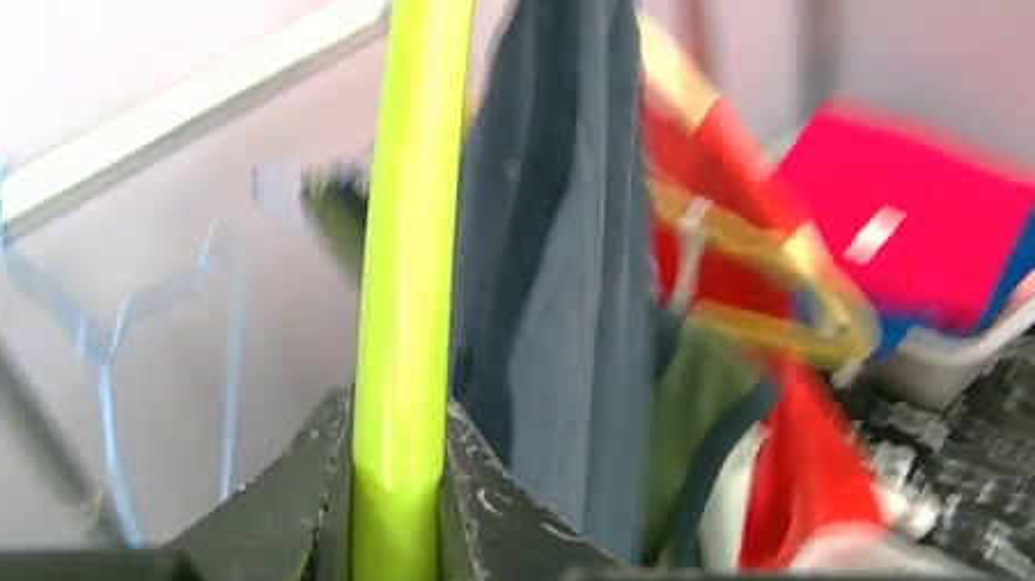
To centre the white basket at (932, 366) in the shot, which way should the camera pan, right or left?
right
If something struck the red garment at (923, 217) on its left as seen in the photo, would the red garment at (923, 217) move toward the edge or the middle of the frame?
the edge
If you guide a person facing the camera toward the white basket at (932, 366) by clock directions, with 12 straight ahead, is it closer to 9 o'clock or 3 o'clock?
9 o'clock
